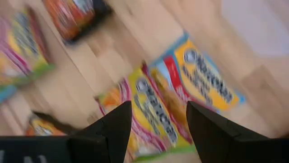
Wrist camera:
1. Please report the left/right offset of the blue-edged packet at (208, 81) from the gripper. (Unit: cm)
7.9cm right, more or less.
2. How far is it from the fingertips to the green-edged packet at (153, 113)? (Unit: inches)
The fingertips are 3.6in from the green-edged packet at (153, 113).
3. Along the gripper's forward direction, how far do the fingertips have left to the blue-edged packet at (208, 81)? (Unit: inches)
The blue-edged packet at (208, 81): 4.1in.
